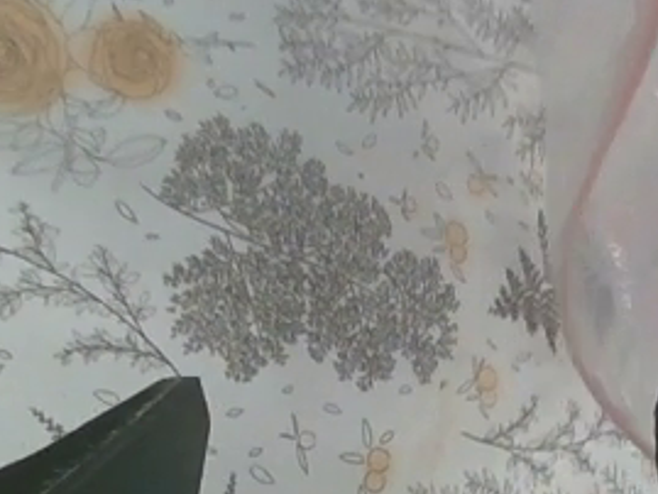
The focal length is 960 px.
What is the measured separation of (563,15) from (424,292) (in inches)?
6.08

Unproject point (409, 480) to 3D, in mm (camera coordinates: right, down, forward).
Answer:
(31, 89, 360)

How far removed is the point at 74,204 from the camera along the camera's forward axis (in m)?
0.310

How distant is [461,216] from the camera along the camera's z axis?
1.276ft

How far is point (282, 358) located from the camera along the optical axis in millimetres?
340

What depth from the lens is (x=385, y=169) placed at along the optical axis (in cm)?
37.2

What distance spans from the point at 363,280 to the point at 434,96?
0.275ft

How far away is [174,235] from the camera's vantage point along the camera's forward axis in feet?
1.066

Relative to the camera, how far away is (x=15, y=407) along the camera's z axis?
29.3 centimetres

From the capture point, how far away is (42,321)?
0.300 meters

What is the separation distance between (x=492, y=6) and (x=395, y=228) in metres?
0.114

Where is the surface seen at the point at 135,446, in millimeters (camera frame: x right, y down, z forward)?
(-23, 25, 120)

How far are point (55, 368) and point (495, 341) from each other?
17.6 centimetres

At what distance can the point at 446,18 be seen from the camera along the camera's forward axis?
1.306ft

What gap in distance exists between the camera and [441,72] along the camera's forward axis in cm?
39.3

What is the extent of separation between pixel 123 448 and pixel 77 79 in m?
0.220

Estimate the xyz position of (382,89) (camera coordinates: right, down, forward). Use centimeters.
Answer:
(2.2, -6.1, 37.7)

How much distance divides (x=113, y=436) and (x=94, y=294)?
195mm
